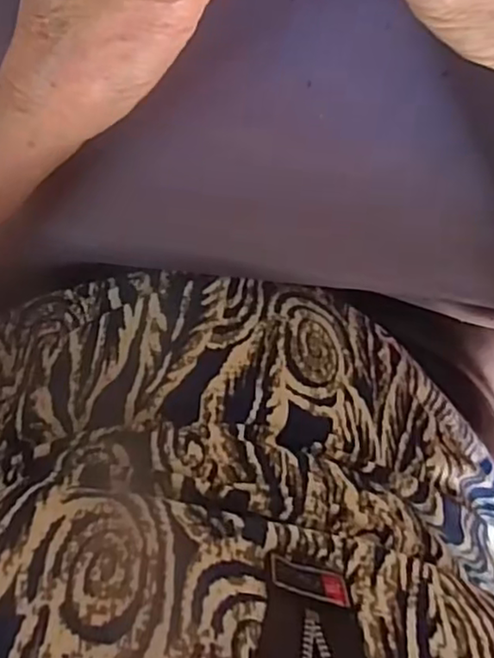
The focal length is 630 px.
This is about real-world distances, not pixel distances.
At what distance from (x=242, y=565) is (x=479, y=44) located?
0.599 feet

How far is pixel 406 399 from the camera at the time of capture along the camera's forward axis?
1.034 ft

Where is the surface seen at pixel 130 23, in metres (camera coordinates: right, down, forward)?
(-0.036, -0.095, 0.181)

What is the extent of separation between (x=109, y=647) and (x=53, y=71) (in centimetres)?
16.4

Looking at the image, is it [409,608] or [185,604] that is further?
[409,608]

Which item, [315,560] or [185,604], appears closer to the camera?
[185,604]

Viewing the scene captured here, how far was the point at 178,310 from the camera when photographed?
0.295 metres

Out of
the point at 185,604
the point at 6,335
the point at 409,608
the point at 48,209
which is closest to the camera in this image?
the point at 185,604

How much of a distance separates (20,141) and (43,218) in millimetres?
78

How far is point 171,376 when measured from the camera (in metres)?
0.278

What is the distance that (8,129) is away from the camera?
0.628 feet

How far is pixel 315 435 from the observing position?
27.5cm

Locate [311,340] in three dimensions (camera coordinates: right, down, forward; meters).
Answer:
(0.029, 0.004, 0.301)

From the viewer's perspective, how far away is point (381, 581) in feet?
0.755

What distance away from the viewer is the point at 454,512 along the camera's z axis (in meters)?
0.305

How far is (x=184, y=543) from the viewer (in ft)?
0.676

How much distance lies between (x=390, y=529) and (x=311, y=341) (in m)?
0.084

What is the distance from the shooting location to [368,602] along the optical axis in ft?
0.724

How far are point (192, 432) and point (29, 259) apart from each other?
10.4cm

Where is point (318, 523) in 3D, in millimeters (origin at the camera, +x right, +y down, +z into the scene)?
(24, 65, 235)

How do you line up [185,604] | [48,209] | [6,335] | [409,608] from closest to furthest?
1. [185,604]
2. [409,608]
3. [48,209]
4. [6,335]

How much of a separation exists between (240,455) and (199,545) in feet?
0.170
